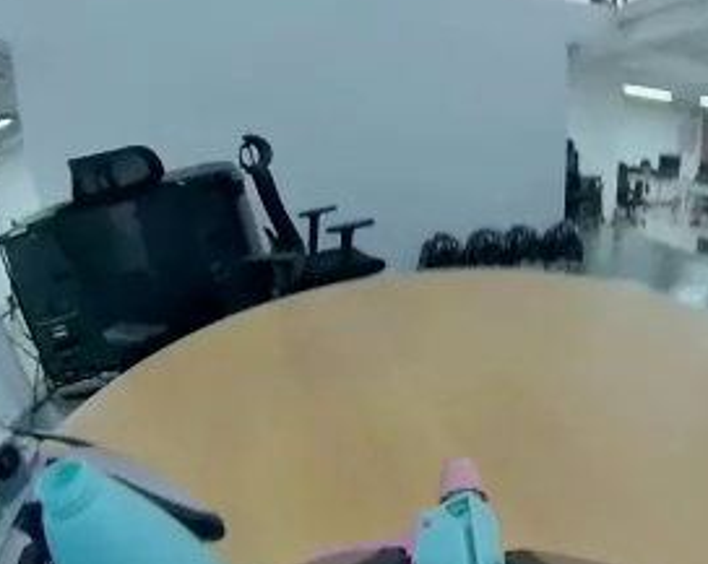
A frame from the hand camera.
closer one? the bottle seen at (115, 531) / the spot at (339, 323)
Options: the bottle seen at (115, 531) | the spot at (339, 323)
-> the bottle seen at (115, 531)
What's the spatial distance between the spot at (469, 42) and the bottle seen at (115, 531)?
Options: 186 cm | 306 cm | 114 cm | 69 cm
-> 306 cm
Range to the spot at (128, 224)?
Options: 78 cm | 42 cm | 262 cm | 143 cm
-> 143 cm
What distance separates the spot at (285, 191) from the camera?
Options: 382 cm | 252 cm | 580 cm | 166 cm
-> 252 cm
